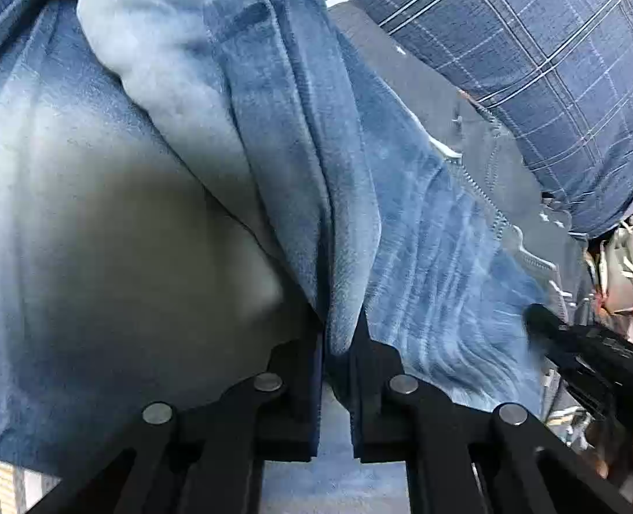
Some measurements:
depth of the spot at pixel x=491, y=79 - 12.9 inches.
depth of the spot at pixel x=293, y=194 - 4.7 inches.
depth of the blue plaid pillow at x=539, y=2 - 9.4 inches.
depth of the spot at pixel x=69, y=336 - 3.4 inches.
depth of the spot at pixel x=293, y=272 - 5.0 inches.
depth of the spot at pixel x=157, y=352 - 4.1 inches.
